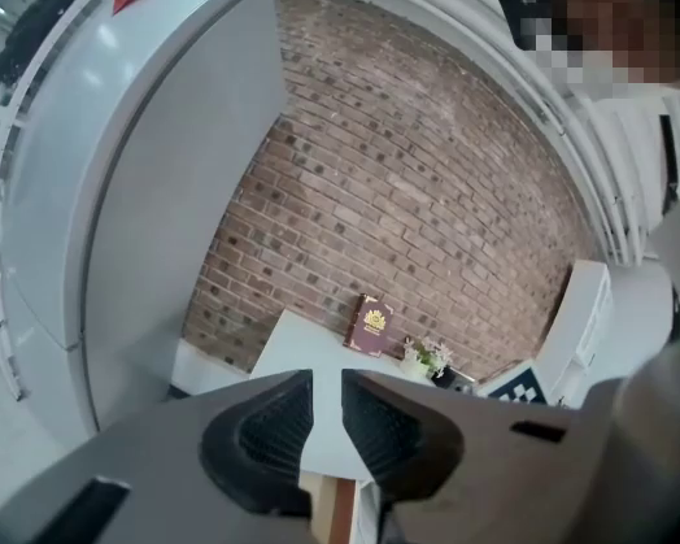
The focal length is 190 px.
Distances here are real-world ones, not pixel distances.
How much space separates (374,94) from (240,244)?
91.0cm

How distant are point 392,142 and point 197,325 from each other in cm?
120.7

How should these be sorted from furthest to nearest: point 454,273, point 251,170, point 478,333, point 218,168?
point 478,333
point 454,273
point 251,170
point 218,168

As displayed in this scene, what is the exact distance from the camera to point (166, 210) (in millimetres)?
349

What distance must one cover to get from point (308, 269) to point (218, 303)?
16.76 inches

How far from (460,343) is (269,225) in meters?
1.132

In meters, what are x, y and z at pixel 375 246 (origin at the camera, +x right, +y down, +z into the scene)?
(0.151, -0.109, 0.814)

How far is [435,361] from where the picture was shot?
2.394 ft

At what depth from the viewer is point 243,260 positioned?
29.33 inches

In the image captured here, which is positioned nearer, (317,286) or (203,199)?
(203,199)

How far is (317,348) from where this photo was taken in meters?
0.637

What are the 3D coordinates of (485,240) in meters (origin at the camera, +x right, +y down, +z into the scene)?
(0.761, -0.159, 0.890)

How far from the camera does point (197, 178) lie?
0.404 m

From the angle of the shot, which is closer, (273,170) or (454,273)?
(273,170)

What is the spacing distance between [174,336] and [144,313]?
1.022ft

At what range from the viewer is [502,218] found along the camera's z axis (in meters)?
0.889

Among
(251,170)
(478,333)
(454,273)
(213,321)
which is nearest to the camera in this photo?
(251,170)

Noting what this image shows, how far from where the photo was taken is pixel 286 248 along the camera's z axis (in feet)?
2.506

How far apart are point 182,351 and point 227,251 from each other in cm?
55.4

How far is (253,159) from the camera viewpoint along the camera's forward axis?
691 millimetres

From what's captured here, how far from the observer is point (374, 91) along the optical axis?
705 millimetres

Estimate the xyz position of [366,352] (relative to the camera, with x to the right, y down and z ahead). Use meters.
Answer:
(0.108, 0.319, 0.741)

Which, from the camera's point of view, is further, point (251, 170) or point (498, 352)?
point (498, 352)
